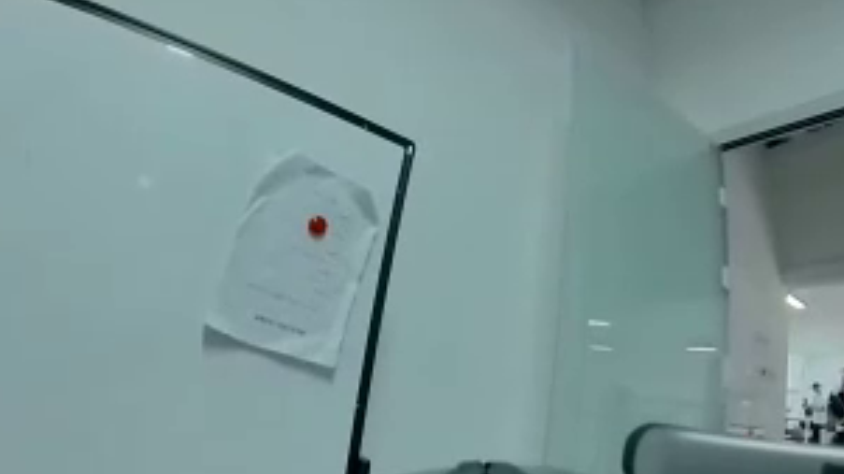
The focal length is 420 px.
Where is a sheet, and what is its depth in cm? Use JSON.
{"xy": [290, 267], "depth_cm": 60.1}
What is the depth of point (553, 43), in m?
1.586
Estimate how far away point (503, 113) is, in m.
1.360
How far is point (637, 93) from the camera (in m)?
1.366
